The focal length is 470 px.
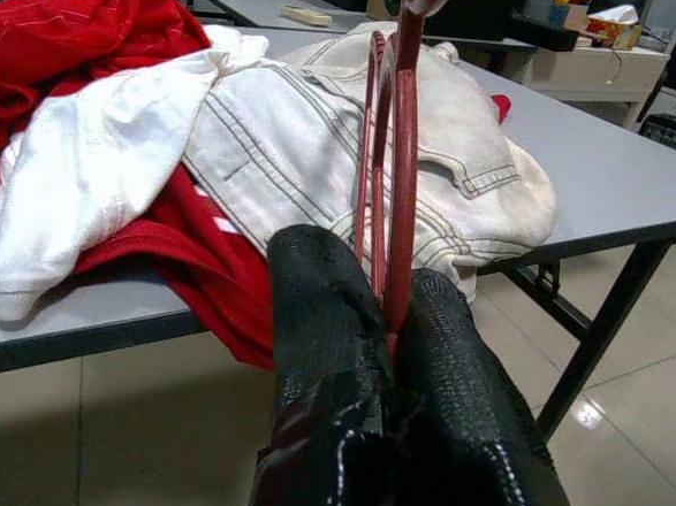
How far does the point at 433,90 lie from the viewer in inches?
12.26

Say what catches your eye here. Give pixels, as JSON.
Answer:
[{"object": "dark red wire hanger", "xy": [402, 144]}]

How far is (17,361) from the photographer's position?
0.624ft

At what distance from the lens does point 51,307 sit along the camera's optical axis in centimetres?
19.8

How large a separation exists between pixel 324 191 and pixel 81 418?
2.924ft

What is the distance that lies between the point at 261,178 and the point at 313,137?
0.125 feet

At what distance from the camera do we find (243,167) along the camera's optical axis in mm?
240

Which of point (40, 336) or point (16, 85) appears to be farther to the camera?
point (16, 85)

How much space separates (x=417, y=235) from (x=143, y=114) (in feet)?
0.50

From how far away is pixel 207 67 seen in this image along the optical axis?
26.9cm

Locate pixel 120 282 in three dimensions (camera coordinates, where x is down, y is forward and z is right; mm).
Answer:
(14, 216, -100)

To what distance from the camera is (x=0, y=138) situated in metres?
0.28

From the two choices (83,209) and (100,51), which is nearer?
(83,209)

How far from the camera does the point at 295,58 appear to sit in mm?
407

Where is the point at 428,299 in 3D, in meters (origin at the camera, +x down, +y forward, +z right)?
(0.007, 0.074, 0.015)

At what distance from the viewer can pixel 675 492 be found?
3.056 feet

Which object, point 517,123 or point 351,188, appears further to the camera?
point 517,123

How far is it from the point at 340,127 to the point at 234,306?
0.12m
